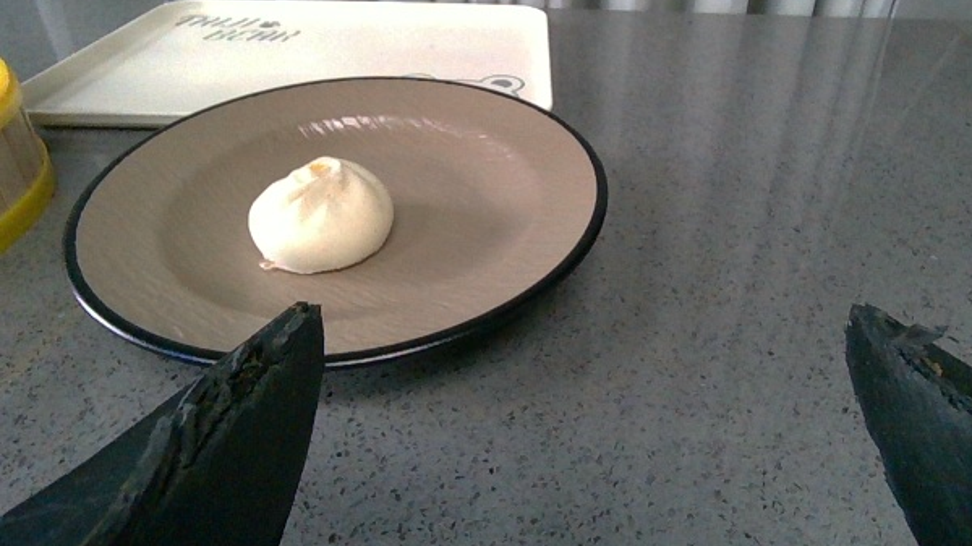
**Does the yellow-rimmed wooden steamer basket at (26, 174) lie on the left-hand or right-hand side of the gripper?**
left

**How far is the yellow-rimmed wooden steamer basket at (26, 174) in front of your fingers, counting only the direction they point? Roughly is fine.**
212 millimeters

**If the end effector travels 100 millimeters straight along where it's pointed, does it stop short of the plate at (498, 190)? Answer yes or no.**
yes

**How should I move, left or right, to get my gripper in line with the plate at (498, 190)?**
left

